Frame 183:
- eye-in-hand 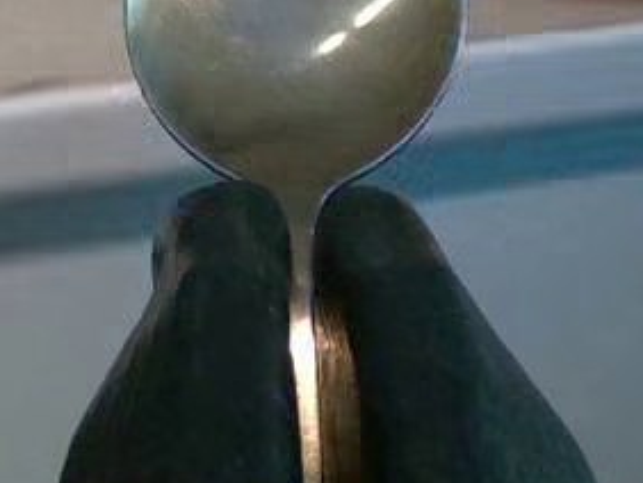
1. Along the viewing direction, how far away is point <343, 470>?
2.9 in.
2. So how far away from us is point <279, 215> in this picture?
4.0 in.
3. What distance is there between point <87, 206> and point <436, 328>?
12.0 in.
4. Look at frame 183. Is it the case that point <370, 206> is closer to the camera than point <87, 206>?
Yes.
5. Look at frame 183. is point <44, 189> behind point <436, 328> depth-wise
Yes.
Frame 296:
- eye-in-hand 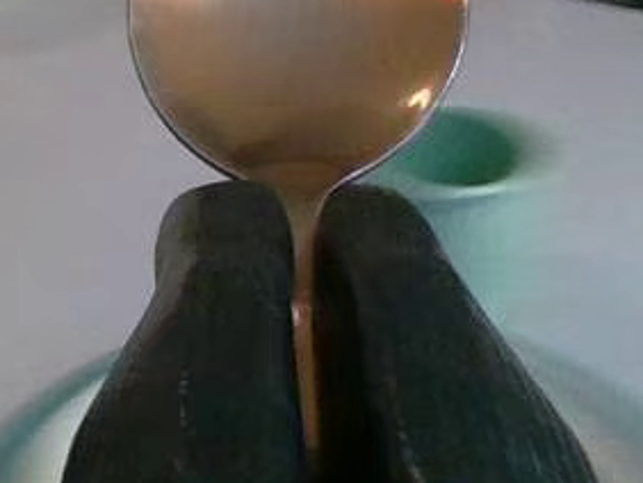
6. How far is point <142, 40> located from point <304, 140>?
1.0 in.
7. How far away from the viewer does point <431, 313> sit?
3.0 in.
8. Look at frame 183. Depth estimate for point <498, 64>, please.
14.0 in.
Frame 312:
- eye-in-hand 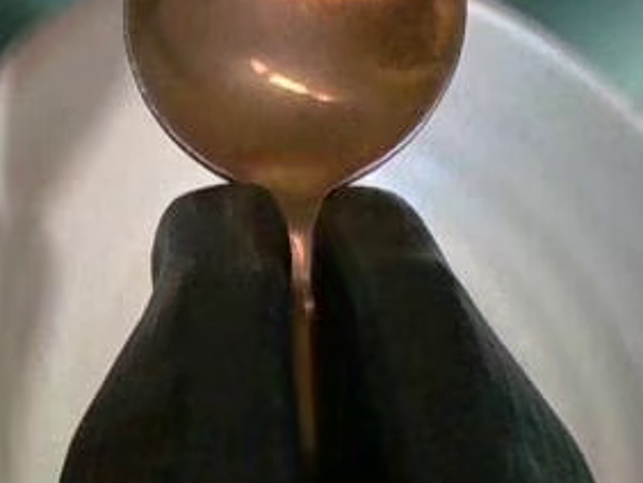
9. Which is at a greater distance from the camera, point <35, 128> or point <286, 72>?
Point <35, 128>.
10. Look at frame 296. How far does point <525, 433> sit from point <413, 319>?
0.5 in.
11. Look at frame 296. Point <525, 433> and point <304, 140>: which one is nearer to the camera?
Point <525, 433>.
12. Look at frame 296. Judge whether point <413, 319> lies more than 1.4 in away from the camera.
Yes.
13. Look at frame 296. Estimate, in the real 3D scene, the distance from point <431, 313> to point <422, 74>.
2.0 in.
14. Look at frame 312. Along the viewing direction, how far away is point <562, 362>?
8.1 in.
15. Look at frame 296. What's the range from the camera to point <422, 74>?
4.7 in.
